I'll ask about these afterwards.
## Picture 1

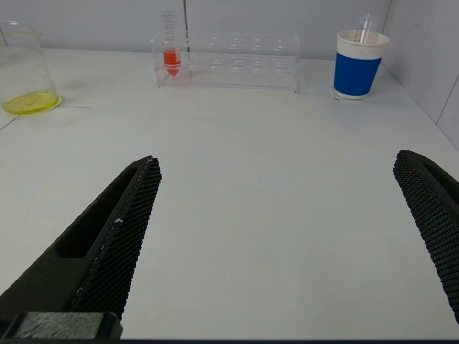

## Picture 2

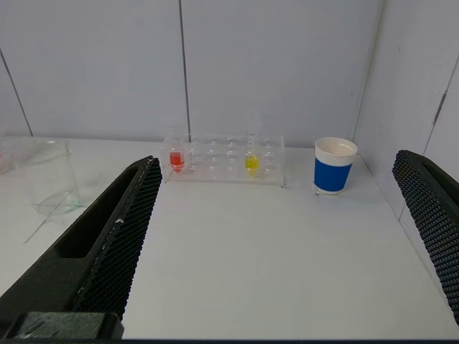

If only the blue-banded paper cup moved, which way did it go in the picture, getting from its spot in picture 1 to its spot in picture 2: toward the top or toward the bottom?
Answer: Toward the bottom
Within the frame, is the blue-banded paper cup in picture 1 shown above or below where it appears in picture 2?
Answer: Above
